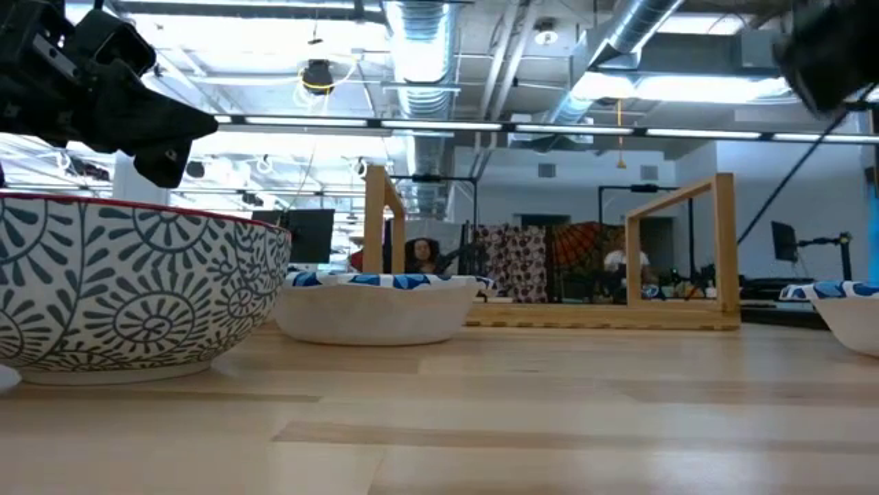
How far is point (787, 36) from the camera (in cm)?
26.2
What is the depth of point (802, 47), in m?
0.262
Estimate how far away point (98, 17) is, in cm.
37.0
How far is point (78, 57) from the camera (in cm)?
35.4
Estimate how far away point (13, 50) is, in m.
0.281
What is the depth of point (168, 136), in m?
0.373
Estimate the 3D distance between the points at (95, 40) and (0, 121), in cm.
9.8
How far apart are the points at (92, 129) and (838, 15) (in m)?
0.525
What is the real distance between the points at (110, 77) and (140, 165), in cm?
10.0
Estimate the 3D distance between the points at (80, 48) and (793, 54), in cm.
51.2
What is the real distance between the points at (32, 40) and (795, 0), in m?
0.476
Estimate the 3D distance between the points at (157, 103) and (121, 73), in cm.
3.1
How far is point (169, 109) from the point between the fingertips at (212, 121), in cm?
3.2
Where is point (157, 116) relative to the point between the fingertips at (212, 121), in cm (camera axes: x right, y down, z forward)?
-3.6, 0.0, -1.5
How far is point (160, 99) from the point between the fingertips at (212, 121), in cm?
4.1
